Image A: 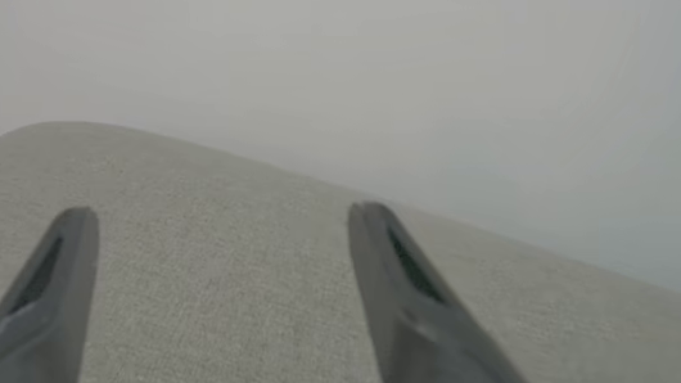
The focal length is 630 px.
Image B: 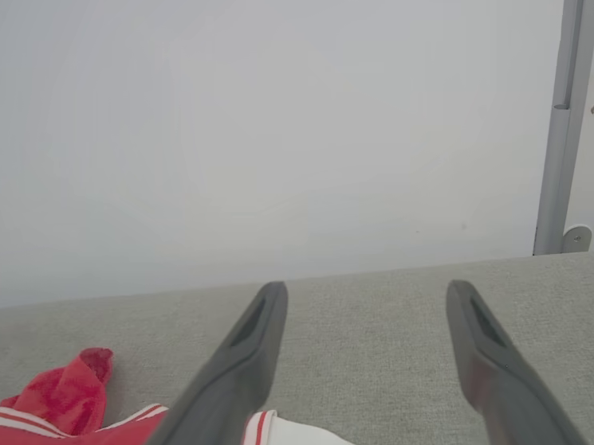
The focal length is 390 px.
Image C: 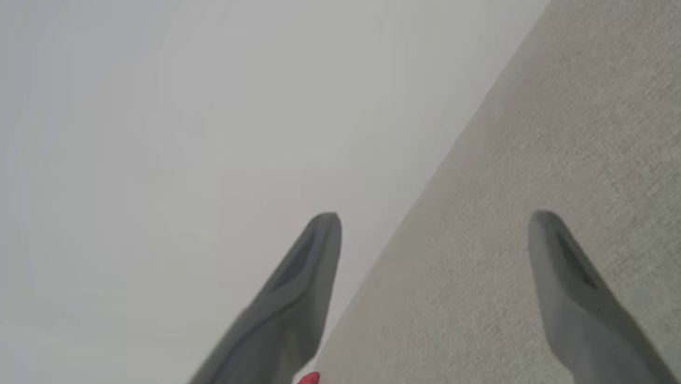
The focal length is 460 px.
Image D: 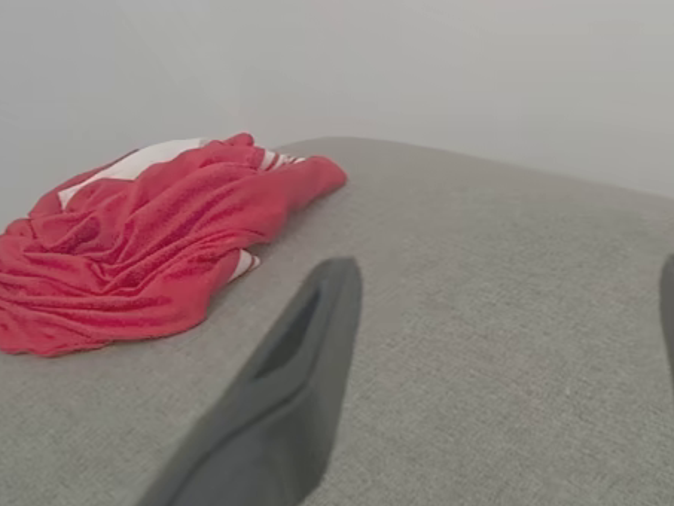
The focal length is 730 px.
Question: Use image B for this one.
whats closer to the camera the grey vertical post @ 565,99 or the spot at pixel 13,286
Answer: the grey vertical post @ 565,99

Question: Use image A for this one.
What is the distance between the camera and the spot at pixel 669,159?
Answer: 60.9 centimeters

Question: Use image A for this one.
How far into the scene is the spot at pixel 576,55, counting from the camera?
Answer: 56.7 centimeters

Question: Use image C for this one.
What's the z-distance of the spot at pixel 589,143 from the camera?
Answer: 21.6 centimeters

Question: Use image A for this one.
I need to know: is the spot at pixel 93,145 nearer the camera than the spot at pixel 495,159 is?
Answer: yes

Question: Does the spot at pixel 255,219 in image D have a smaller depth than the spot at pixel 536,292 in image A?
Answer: no

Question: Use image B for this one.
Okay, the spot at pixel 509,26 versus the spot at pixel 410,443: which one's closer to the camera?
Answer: the spot at pixel 410,443

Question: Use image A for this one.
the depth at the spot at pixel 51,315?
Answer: 7.4 centimeters

